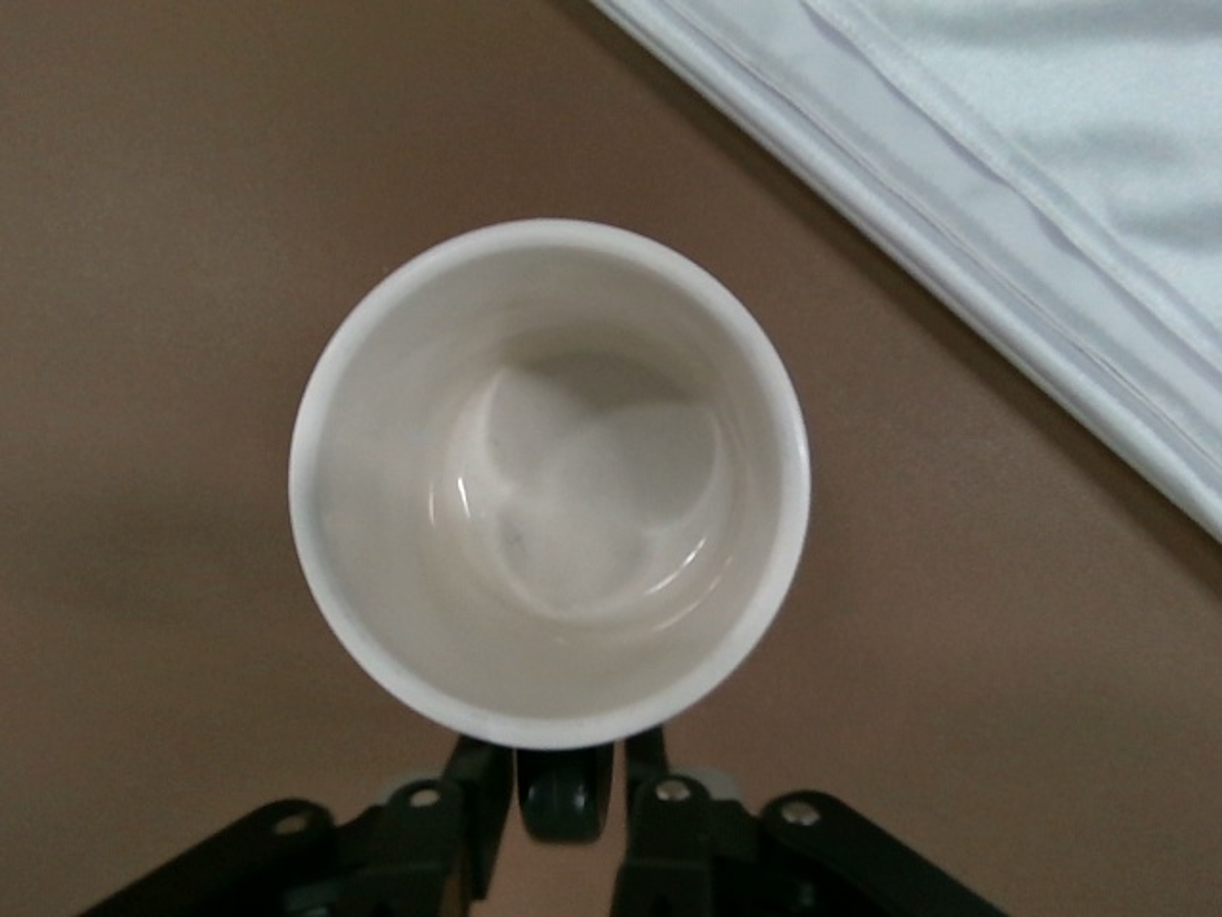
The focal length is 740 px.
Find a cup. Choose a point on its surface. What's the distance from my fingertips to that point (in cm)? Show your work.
Where the fingertips would meet: pixel (567, 730), depth: about 16.4 cm
Cup: pixel (548, 467), depth: about 20.7 cm
Forward = object depth - fingertip depth = 20.7 - 16.4 = 4.3 cm
Right of the fingertips: about -0.8 cm
Down from the fingertips: about -5.8 cm
Straight-line distance = sqrt(forward^2 + right^2 + down^2) = sqrt(4.3^2 + (-0.8)^2 + (-5.8)^2) = 7.3 cm
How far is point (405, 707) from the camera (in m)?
0.215
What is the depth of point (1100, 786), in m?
0.200
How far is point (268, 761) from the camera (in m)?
0.218
